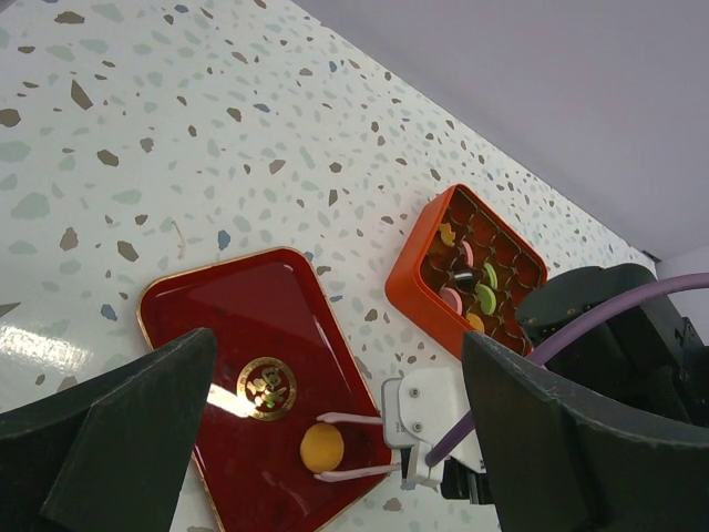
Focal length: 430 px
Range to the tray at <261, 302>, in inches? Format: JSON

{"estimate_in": 16.2}

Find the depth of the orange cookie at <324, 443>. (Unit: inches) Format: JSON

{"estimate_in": 15.1}

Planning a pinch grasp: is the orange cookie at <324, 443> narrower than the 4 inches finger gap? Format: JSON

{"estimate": true}

